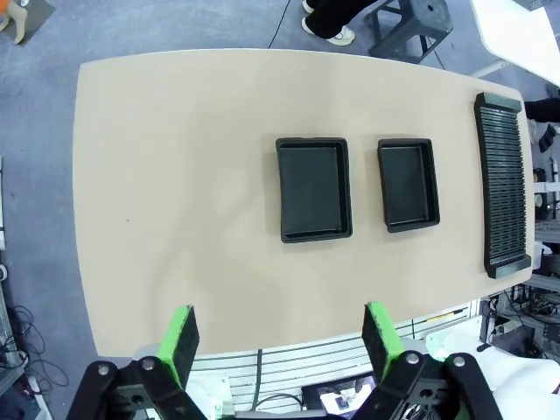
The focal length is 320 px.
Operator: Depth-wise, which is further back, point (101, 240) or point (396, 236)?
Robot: Point (396, 236)
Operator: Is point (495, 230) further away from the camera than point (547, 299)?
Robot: Nope
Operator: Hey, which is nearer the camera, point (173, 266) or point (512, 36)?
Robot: Point (173, 266)
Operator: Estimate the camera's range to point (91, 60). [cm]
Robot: About 125.0 cm
